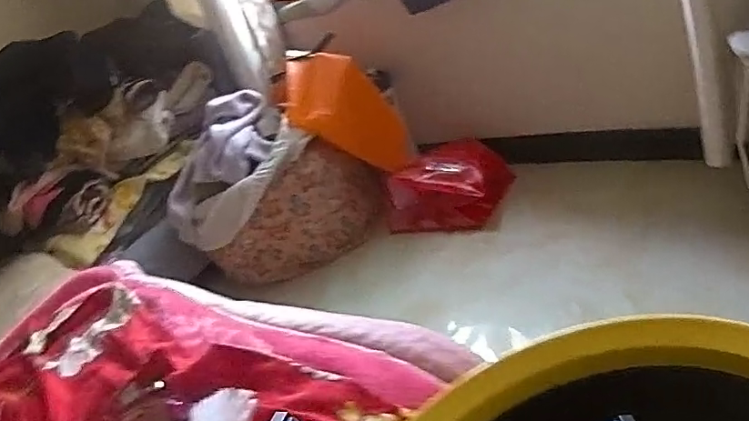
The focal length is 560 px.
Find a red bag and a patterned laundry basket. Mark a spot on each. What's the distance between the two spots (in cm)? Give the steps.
Red bag: pixel (450, 185), depth ≈ 151.2 cm
Patterned laundry basket: pixel (295, 208), depth ≈ 151.2 cm
Gap in the image plane ≈ 43.6 cm
Depth gap = 151.2 - 151.2 = 0.0 cm
Total distance = sqrt(gap in the image plane^2 + depth gap^2) = sqrt(43.6^2 + 0.0^2) = 43.6 cm
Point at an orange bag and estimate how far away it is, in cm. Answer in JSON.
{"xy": [349, 108], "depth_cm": 151.2}
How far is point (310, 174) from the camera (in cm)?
150.2
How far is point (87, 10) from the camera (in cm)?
202.7
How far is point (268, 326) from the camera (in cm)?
47.4
